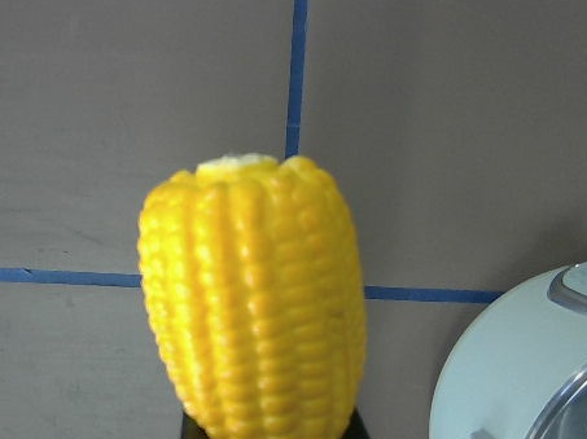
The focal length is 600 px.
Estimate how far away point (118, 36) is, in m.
0.422
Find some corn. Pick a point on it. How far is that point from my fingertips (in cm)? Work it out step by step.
Where the fingertips would meet: at (267, 436), depth ≈ 16.0 cm
Corn: at (250, 270), depth ≈ 12.4 cm
Forward = object depth − fingertip depth = 12.4 − 16.0 = -3.6 cm
Right of the fingertips ≈ -0.6 cm
Down from the fingertips ≈ -4.8 cm
Distance = √(forward² + right² + down²) = √((-3.6)² + (-0.6)² + (-4.8)²) = 6.0 cm
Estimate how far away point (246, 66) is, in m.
0.426
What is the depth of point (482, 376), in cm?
38.1
